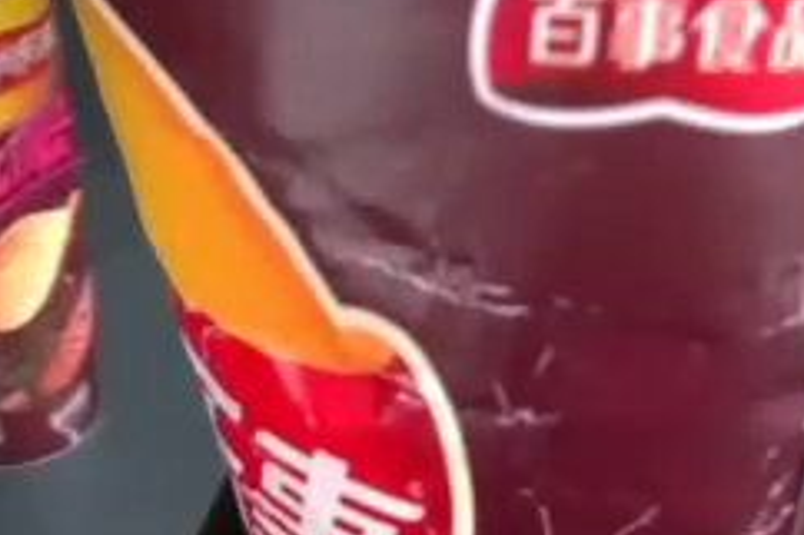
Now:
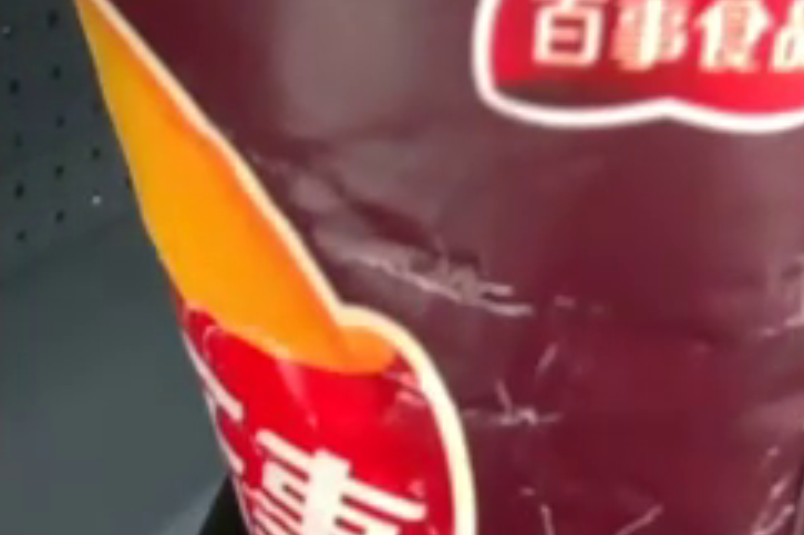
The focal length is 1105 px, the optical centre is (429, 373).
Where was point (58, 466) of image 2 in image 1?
[166, 420]
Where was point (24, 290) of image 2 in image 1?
[123, 256]
